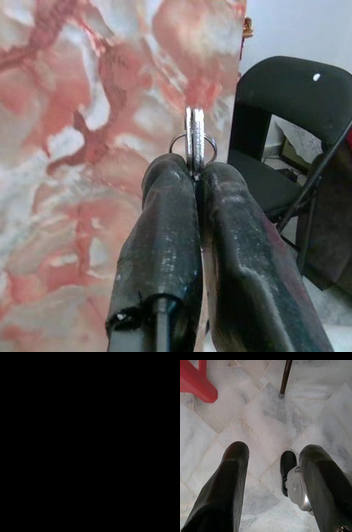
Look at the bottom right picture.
[request] Please determine how far apart the surface at (233, 367) and the tiled floor located at (266, 417) are. [millimetres] Digits only.
[reply] 281
[request] Report the point-to-point distance between the surface at (268, 481) and the surface at (347, 390). [millimetres] Digits only.
[reply] 534
[request] Tell me how far it is between the surface at (309, 370) and the surface at (275, 390). [millimetres] Digits only.
[reply] 179
[request] What's the camera depth reading for the tiled floor located at (266, 417)? [millimetres] Digits only.
[reply] 641
[request] Give the depth of the surface at (233, 367) relative to the camera. [millimetres] Digits only.
[reply] 654
[request] Find the depth of the surface at (268, 481). [millimetres] Digits only.
[reply] 632
